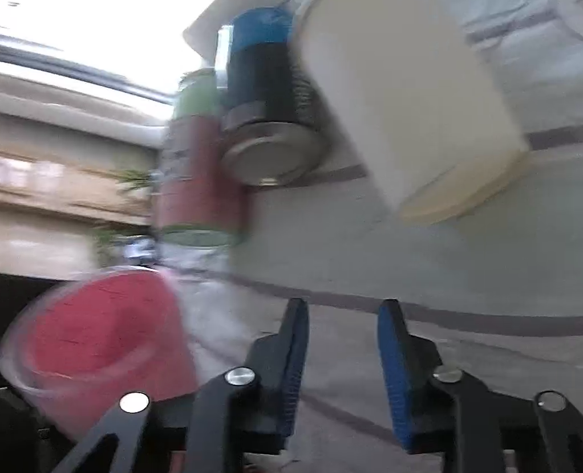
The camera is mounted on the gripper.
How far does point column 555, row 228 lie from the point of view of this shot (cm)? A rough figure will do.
9 centimeters
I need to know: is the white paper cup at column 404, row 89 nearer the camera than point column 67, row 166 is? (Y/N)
Y
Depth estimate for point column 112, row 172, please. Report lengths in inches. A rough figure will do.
91 inches
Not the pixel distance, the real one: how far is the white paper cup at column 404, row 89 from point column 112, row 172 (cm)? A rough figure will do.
264 centimeters
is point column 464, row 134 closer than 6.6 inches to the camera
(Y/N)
Y
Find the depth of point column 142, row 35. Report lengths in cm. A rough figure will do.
226 centimeters
